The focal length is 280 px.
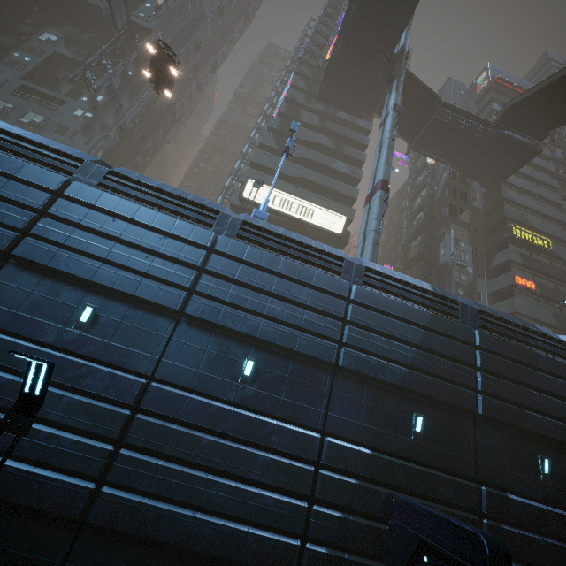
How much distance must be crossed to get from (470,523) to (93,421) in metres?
12.4

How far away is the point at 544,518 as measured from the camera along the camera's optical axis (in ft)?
32.8

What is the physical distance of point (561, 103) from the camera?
24.6 metres

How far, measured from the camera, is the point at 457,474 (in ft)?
34.0

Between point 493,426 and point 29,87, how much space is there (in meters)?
47.7

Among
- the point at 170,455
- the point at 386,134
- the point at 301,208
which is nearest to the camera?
the point at 170,455

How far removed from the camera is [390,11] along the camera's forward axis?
1021 inches

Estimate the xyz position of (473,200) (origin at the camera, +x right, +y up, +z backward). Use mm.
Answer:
(24770, 10747, -36781)

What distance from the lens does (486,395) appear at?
11664 mm

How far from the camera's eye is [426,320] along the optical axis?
481 inches

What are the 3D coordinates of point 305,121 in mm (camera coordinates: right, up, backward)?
(2677, 19159, -33594)

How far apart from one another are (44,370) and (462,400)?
1305 centimetres

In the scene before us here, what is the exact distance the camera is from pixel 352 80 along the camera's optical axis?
31.6 metres

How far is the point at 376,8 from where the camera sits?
26047 millimetres

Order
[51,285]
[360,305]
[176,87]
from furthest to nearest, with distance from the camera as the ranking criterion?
[176,87] → [360,305] → [51,285]

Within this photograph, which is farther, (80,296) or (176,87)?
(176,87)

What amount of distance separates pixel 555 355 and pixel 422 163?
37.8m

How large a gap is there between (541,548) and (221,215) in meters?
16.8

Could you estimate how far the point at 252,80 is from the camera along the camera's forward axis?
75562 millimetres

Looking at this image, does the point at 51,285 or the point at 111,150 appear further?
the point at 111,150

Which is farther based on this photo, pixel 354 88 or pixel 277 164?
pixel 354 88

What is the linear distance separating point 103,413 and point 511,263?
1434 inches

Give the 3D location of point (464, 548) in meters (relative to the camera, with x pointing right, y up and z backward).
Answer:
(4.11, -6.00, -6.39)
